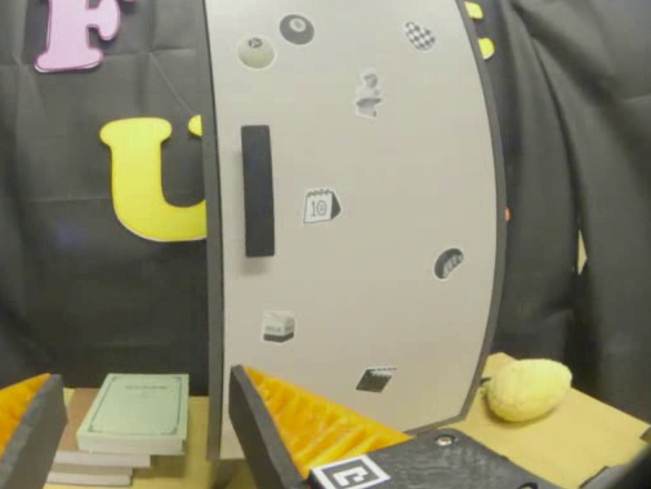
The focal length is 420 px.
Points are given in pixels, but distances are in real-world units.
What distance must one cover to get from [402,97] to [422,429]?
1.659 feet

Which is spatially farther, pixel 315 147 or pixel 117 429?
pixel 117 429

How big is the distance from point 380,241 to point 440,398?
28.0 cm

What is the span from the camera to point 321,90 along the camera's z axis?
1.505ft

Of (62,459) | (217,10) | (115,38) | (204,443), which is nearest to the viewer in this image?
(217,10)

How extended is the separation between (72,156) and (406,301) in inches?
30.76

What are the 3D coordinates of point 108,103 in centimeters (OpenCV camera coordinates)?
(-49.0, -37.1, 80.4)

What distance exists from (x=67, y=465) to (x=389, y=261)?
1.975 feet

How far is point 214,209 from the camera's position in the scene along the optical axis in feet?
1.46

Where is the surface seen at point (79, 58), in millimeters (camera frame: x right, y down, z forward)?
(-571, -515, 769)

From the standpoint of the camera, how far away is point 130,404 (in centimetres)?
64.2

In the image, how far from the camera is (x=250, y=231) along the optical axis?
0.43 m

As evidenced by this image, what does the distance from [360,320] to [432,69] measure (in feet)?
1.19

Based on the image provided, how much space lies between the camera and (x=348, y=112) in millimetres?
470

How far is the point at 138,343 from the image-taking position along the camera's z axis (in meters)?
0.87

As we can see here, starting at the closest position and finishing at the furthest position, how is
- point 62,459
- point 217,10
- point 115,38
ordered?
point 217,10 < point 62,459 < point 115,38

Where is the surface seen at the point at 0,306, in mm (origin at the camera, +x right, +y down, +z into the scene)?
(-741, 210, 753)

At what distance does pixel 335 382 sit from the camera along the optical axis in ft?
1.65

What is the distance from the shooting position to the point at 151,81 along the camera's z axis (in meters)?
0.84

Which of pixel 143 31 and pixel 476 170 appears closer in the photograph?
pixel 476 170

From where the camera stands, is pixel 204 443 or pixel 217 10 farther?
pixel 204 443

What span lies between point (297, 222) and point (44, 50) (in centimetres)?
86.2

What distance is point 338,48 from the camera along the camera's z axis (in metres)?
0.46
